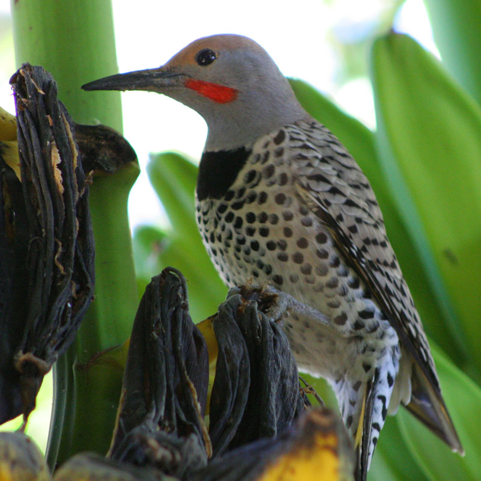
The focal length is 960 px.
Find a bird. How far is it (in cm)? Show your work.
Position in the image: (302, 232)
Opposite edges: (190, 45), (458, 451)
Span in the image = √((458 - 190)² + (451 - 45)²) = 486 px
Physical span ≈ 20.0 cm
Depth = focal length · physical span / span in the image = 960 · 20.0 / 486 = 39.5 cm
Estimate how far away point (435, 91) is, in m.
0.375
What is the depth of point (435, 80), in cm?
37.4
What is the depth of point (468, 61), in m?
0.401
